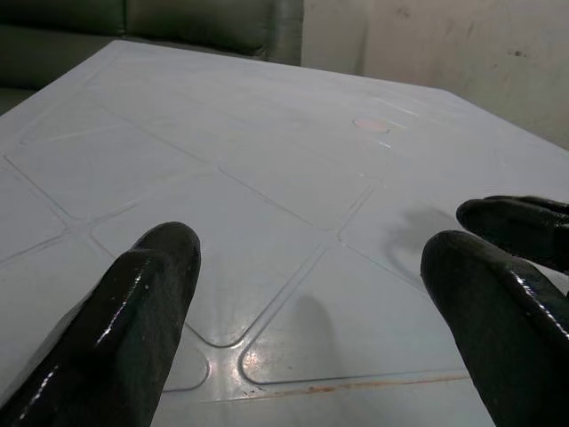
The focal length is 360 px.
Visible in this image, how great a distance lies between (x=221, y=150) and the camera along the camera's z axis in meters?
0.316

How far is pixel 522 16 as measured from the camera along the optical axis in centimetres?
93.4

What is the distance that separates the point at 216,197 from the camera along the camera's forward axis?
24.3 cm

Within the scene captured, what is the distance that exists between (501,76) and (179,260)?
1.147 m

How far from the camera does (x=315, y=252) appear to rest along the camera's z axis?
0.208m

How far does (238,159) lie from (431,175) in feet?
0.611

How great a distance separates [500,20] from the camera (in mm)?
990

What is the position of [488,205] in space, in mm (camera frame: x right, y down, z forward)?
(116, -3, 210)

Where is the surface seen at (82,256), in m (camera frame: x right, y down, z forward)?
(-0.099, 0.021, 0.172)

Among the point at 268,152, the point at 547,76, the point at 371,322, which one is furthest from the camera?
the point at 547,76

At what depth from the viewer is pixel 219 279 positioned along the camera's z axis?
17.5cm

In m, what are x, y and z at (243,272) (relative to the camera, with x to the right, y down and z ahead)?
(-0.023, 0.031, 0.182)

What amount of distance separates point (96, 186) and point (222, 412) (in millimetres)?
170

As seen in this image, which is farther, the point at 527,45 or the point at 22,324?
the point at 527,45

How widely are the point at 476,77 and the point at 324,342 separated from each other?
3.774 ft

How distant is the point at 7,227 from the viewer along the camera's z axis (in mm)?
180

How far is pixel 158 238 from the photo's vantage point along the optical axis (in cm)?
8.7

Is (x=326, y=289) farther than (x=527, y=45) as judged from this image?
No

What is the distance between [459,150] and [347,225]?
276 millimetres

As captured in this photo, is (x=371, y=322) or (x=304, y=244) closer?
(x=371, y=322)

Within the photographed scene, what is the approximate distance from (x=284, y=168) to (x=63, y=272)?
186 millimetres

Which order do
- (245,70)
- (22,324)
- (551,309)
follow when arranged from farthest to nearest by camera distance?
(245,70), (22,324), (551,309)

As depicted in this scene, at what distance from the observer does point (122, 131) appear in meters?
0.316
